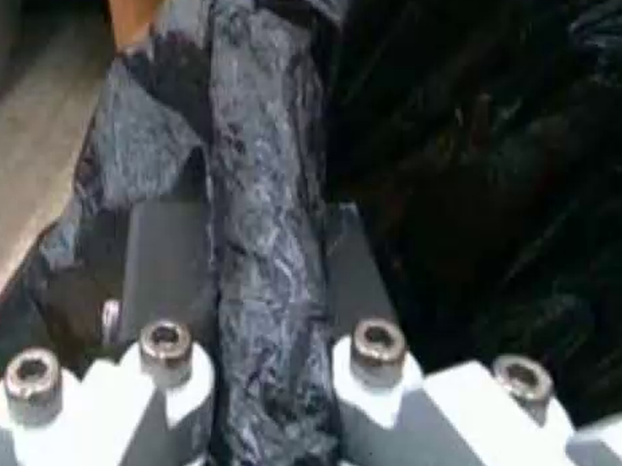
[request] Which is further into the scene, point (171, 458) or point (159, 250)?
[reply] point (159, 250)
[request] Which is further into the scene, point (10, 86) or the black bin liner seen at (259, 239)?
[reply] point (10, 86)
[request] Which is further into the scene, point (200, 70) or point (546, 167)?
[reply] point (546, 167)
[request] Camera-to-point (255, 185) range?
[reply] about 11.0 cm
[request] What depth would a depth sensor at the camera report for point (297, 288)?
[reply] about 10.4 cm
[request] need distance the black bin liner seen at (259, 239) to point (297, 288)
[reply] about 0.8 cm
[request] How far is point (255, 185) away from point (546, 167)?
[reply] about 12.7 cm
